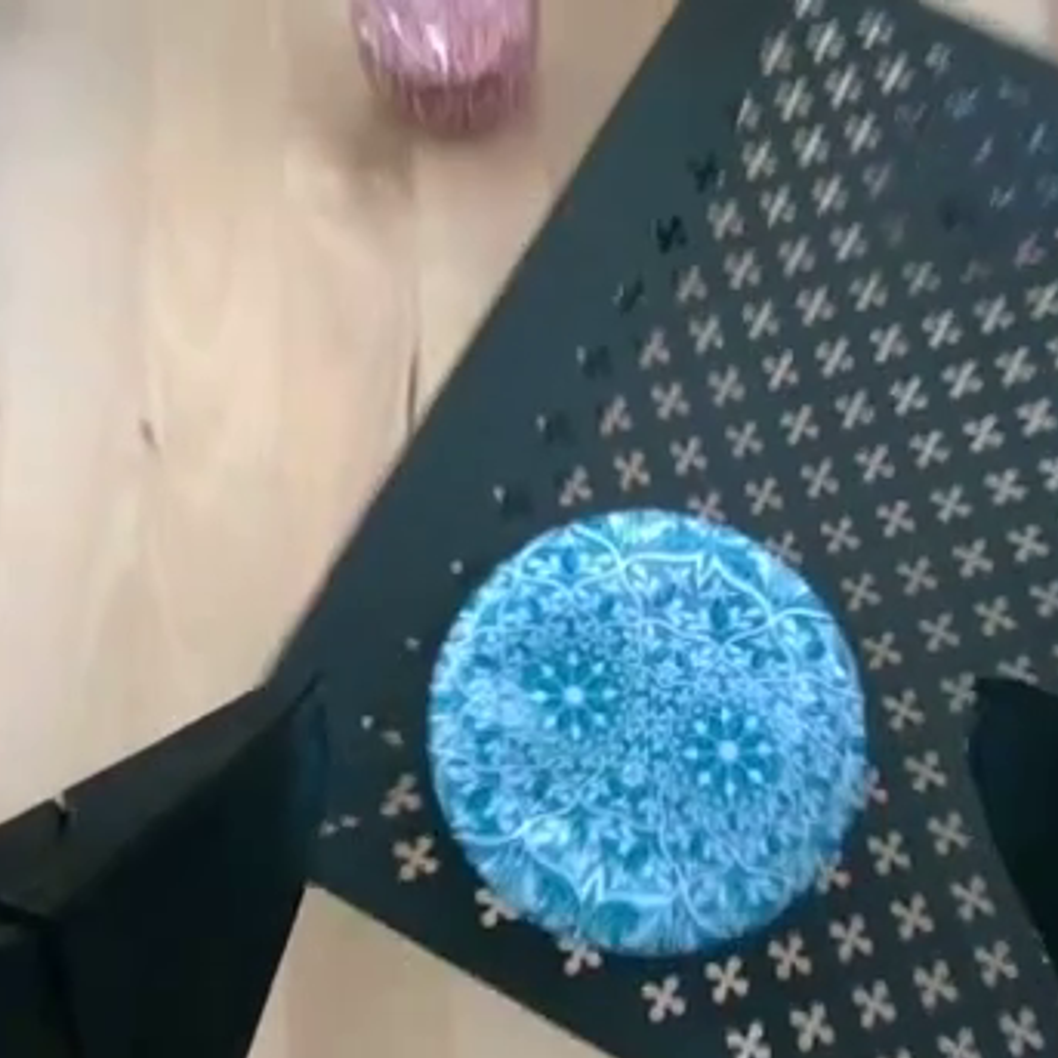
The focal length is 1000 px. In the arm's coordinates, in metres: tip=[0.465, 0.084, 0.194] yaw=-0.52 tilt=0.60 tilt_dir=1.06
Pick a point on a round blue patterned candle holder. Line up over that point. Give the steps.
Round blue patterned candle holder: pixel (646, 689)
Going straight down, the gripper lands at: (647, 744)
Offset right in the image: about -0.001 m
Offset up in the image: about 0.008 m
Image right, in the arm's axes = (cos(yaw), sin(yaw)) = (cos(-0.52), sin(-0.52)) = (0.868, -0.497)
Image up, in the arm's axes = (-sin(yaw), cos(yaw)) = (0.497, 0.868)
Move = offset right * image right + offset up * image up = -0.001 * (0.868, -0.497) + 0.008 * (0.497, 0.868) = (0.003, 0.007) m
New position = tip + move = (0.465, 0.084) + (0.003, 0.007) = (0.468, 0.091) m
Length of the move = sqrt(0.003^2 + 0.007^2) = 0.008 m
Lined up to begin with (within 0.02 m)? 0.008 < 0.02, so yes
